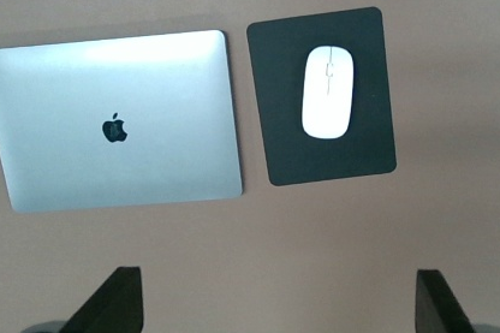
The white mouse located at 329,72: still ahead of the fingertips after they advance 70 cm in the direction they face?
No

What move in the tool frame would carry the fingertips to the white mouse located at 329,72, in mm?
Right by 36 mm, up by 80 mm, forward by 394 mm

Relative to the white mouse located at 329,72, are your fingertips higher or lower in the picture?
Lower

